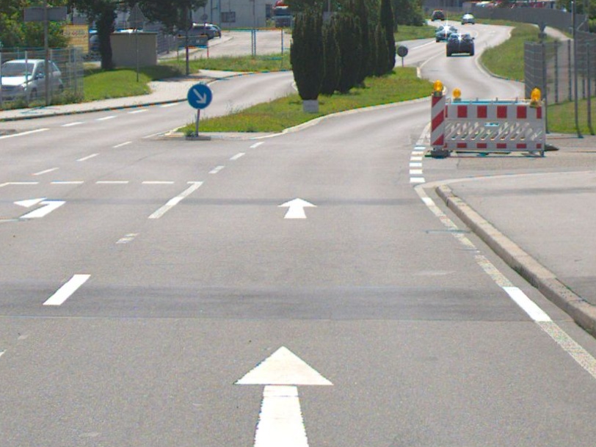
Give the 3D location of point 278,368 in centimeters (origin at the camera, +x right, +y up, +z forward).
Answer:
(-11, -79, 1397)

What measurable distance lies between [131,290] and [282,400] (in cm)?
648

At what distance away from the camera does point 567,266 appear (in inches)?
812

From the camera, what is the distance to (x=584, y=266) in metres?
20.6

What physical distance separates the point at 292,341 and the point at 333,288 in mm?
3773

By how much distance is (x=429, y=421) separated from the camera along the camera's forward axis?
1184cm

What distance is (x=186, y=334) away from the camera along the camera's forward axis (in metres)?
15.9

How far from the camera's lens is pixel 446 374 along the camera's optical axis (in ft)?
45.8

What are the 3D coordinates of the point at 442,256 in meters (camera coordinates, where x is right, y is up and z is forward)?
(1.34, -0.30, 23.27)

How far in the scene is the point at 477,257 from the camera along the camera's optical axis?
75.2 feet

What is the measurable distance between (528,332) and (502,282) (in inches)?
156

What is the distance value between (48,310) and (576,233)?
28.0 feet

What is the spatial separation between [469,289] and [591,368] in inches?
217

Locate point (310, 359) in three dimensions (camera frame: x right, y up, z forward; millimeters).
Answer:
(74, -775, 14494)

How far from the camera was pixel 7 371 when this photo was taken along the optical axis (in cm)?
1376

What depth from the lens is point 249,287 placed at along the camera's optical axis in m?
19.6

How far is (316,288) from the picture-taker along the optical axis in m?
19.2
